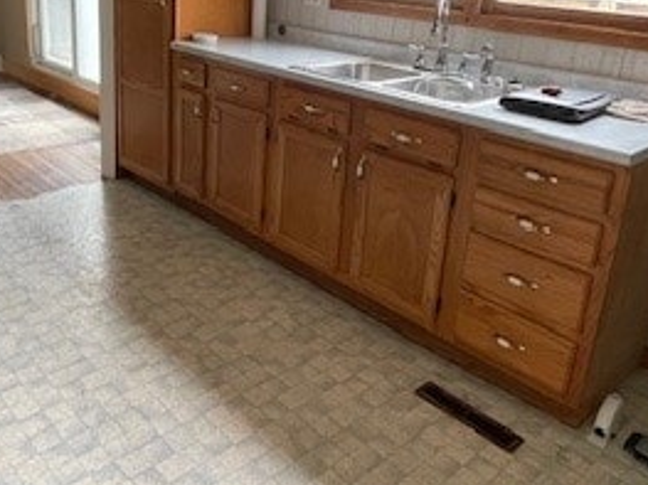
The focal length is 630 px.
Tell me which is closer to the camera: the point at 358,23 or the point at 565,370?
the point at 565,370

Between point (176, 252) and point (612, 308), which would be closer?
point (612, 308)

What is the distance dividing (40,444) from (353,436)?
0.91 meters

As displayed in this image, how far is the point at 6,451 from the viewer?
5.90ft

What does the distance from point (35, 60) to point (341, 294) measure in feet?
14.2

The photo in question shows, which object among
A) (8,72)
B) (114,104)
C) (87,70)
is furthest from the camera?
(8,72)

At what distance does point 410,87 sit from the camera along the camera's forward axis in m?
2.56

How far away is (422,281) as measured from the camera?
237cm

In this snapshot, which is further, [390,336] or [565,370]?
[390,336]

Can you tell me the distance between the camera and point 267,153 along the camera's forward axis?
9.13ft

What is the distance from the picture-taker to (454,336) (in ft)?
7.71

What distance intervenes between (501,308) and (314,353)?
0.66m

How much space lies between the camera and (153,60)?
321 centimetres

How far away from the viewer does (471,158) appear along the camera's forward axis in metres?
2.10

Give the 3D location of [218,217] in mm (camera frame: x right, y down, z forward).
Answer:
(-566, -146, 3241)

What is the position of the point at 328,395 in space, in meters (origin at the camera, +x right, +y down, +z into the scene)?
(-0.01, 0.47, 2.20)

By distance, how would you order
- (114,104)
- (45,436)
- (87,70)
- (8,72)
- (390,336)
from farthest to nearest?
(8,72) > (87,70) > (114,104) > (390,336) > (45,436)

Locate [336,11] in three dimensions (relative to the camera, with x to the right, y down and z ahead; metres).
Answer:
(0.05, -1.18, 3.08)

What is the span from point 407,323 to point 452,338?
0.21m

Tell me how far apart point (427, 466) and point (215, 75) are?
187cm

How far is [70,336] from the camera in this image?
230cm

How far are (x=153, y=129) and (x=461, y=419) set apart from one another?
2.15m

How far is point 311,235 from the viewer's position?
2.70 m
